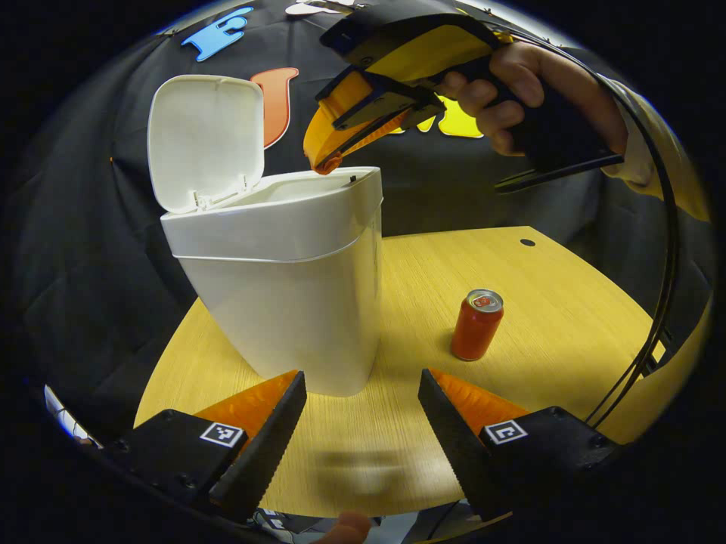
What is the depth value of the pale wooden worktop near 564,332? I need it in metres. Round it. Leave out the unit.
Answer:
0.34
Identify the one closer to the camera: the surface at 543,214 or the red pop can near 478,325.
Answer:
red pop can near 478,325
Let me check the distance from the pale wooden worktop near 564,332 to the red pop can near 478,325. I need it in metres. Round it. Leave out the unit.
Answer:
0.26
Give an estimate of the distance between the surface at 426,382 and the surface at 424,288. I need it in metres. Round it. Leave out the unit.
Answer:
0.38
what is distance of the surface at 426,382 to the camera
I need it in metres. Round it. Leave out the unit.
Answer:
0.13
